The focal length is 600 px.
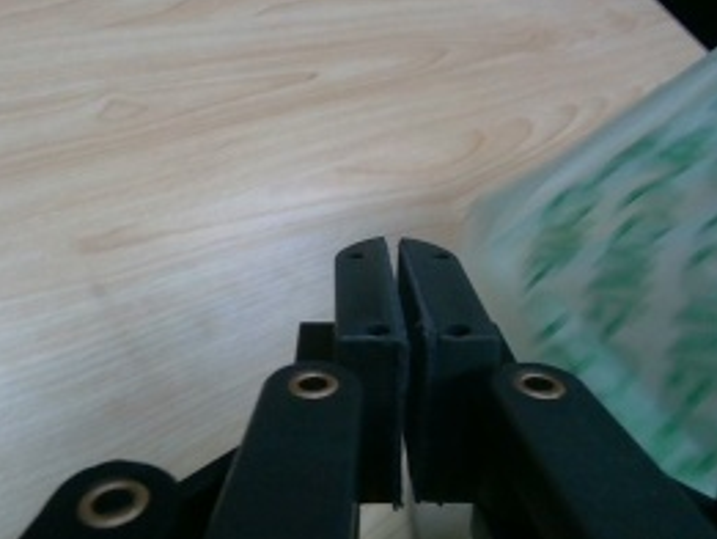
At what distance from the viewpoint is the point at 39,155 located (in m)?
0.216

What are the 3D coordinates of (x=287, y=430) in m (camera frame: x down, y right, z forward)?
(0.018, -0.008, 0.065)

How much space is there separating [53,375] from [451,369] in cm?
14.6

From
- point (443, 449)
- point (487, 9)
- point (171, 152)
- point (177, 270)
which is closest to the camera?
point (443, 449)

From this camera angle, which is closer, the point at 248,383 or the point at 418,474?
the point at 418,474

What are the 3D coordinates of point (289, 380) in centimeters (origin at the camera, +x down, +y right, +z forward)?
(1.4, -0.9, 7.4)

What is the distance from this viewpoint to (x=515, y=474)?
0.216 feet

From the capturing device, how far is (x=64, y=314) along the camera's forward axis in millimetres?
189

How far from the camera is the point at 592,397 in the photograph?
72mm

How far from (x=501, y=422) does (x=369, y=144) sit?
23.2cm

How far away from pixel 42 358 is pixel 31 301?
2.1 centimetres

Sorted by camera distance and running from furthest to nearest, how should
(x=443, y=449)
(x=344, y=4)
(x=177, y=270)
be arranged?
(x=344, y=4), (x=177, y=270), (x=443, y=449)

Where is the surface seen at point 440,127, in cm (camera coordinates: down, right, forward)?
(-7.4, 4.3, 31.7)

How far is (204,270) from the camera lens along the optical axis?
218 mm

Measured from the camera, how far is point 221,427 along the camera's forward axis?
19.0cm

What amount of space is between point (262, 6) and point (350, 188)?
0.122 metres

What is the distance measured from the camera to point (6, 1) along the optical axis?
0.813ft

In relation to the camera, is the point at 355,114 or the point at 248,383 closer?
the point at 248,383

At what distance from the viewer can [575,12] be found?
45.6cm

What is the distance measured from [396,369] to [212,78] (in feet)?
0.748

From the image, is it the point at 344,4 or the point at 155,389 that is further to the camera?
the point at 344,4

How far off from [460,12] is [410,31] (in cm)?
5.6

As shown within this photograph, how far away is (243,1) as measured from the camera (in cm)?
31.0
